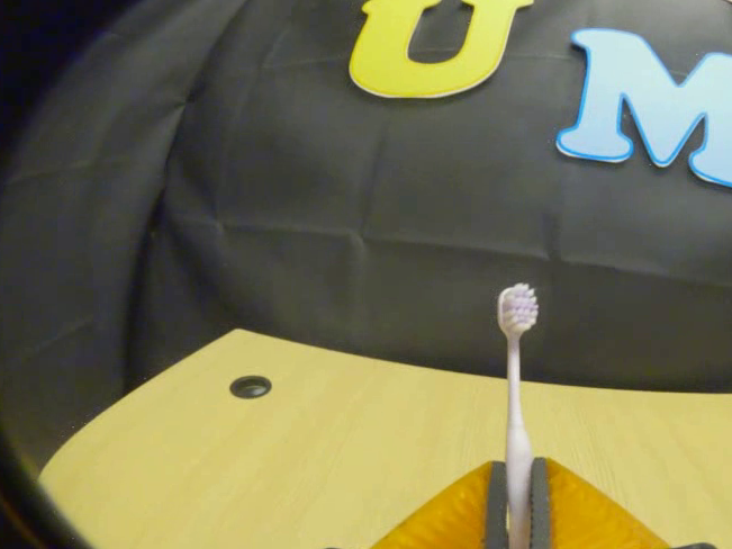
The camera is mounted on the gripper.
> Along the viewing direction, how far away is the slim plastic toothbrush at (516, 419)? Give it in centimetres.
That's 12.9 centimetres.
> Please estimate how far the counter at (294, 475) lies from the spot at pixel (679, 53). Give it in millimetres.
The distance is about 977 millimetres.
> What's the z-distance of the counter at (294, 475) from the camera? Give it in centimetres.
That's 34.1 centimetres.
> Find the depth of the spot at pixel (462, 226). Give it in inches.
23.2 inches or so.
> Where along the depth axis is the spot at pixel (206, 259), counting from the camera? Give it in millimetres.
Approximately 856 millimetres.
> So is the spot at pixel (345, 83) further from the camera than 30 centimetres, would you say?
Yes
